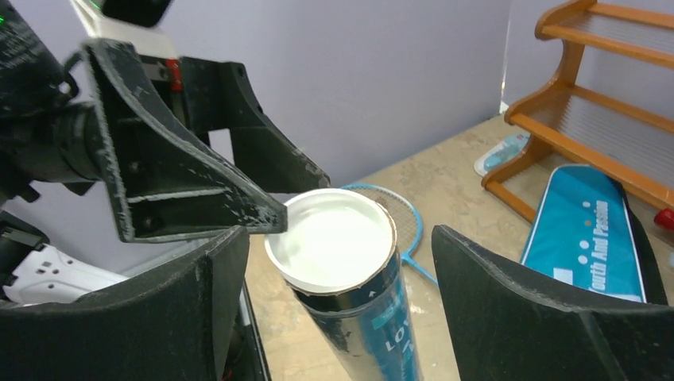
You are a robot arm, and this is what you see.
**So how far away from us is the point at (180,198) in this picture? Give it in centimeters.**
17.7 cm

**The point at (206,115) is it farther from camera than the point at (412,190)?**
No

**how far away is the point at (140,153) from the camera in this shot
Give it in centimeters.**
17.5 cm

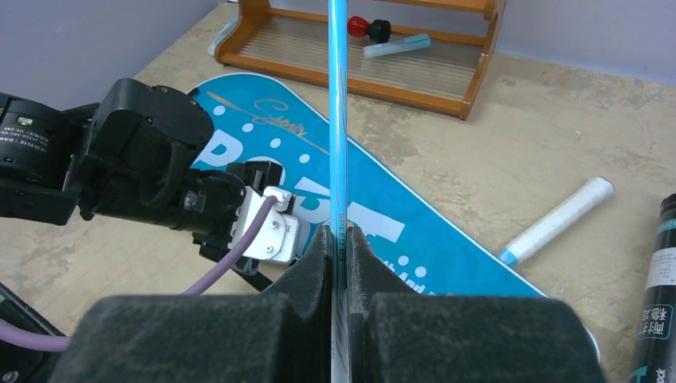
**So how far away from us is the point at (369,131) in this picture? Give it in centimeters.**
54.6 cm

**The point at (523,132) is it farther from camera than the point at (233,269)?**
Yes

**how far away is the point at (345,184) from the camera in this shot
Give it in centimeters.**
13.4 cm

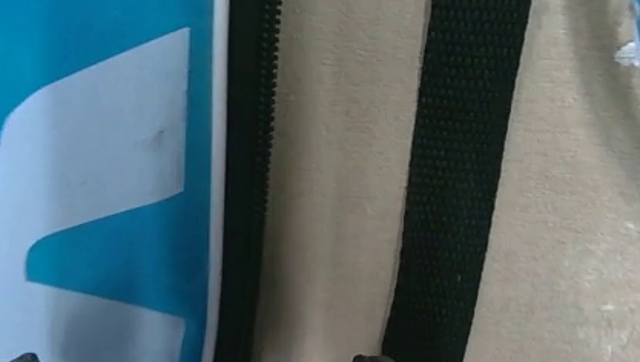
**So how far away from us is the point at (188,209) in this picture? Give it in centimeters.**
14.3 cm

**how far away is the point at (439,138) from the camera in this shot
Give it in centimeters.**
14.6 cm

